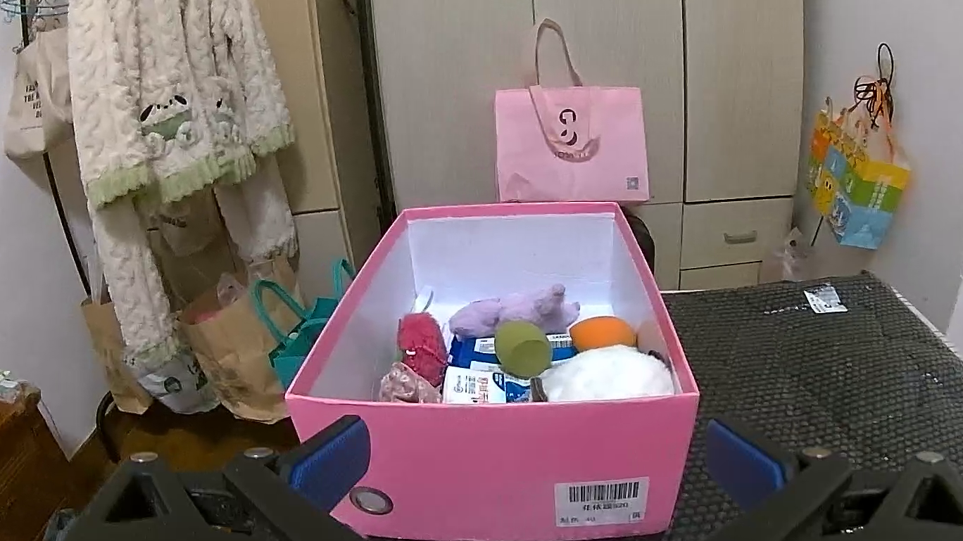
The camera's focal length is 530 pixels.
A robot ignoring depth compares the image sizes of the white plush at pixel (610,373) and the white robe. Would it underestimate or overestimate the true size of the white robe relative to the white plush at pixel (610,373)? underestimate
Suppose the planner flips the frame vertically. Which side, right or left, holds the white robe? left
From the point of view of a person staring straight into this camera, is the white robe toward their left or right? right
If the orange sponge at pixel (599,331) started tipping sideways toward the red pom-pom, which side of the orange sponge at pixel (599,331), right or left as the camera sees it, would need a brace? left
